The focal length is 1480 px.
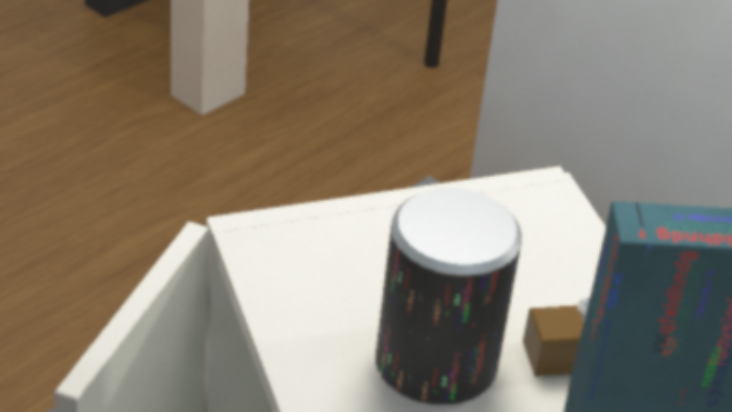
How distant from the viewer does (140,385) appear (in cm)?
94.3

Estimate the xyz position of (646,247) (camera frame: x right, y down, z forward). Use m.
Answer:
(0.141, 0.021, 0.735)

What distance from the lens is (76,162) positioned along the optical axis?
2.343m

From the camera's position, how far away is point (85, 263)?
85.25 inches

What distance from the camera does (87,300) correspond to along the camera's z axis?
2107 millimetres

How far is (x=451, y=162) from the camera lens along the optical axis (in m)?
2.420

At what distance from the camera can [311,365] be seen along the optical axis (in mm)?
885

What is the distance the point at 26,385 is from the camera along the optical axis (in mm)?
1978

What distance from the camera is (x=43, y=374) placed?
6.545 ft

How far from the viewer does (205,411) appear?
1084 mm
